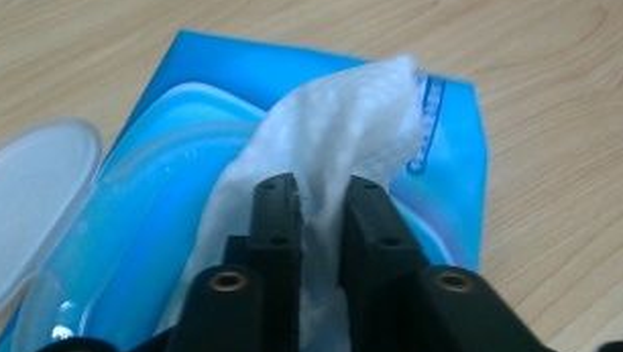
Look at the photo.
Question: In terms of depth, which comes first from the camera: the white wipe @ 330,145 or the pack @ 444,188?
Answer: I'd say the white wipe.

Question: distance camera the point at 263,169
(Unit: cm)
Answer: 11.0 cm or so.

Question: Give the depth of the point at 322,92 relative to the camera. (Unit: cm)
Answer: Somewhere near 11.9 cm.

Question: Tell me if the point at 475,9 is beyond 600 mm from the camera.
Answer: No

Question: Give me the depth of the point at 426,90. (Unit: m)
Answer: The camera is 0.152 m from the point at 426,90.

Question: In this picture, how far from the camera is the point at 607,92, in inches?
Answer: 9.4 in, roughly.

